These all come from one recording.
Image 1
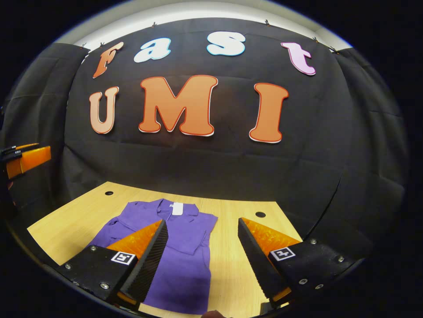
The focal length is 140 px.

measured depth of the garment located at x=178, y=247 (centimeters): 38.0
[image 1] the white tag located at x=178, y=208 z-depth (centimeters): 62.4
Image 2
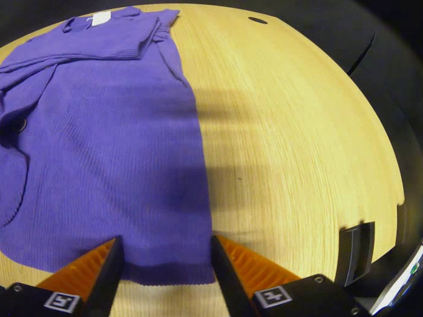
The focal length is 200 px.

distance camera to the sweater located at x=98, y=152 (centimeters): 15.0
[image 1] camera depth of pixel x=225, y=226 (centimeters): 53.3
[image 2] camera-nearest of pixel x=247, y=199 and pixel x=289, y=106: pixel x=247, y=199
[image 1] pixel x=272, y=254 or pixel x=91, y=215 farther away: pixel x=91, y=215
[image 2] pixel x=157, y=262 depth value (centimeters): 12.4
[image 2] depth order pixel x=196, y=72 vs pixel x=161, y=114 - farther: pixel x=196, y=72
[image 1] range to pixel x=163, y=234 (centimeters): 11.7
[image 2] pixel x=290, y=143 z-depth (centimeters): 20.8
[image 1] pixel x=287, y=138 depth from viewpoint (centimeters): 60.4
